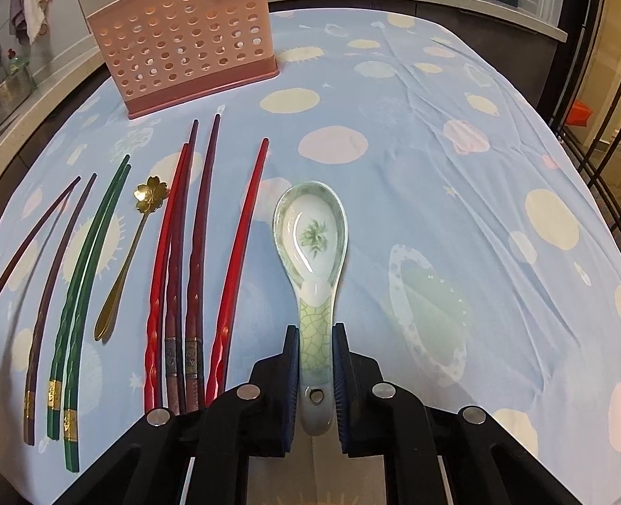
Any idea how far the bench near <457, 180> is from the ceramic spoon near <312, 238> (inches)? 4.3 in
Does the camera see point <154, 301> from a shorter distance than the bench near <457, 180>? yes
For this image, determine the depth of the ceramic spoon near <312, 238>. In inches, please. 6.0 in
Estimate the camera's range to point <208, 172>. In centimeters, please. 19.5 cm
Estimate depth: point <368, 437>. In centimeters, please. 6.1 cm
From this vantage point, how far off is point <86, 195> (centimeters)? 20.8 cm
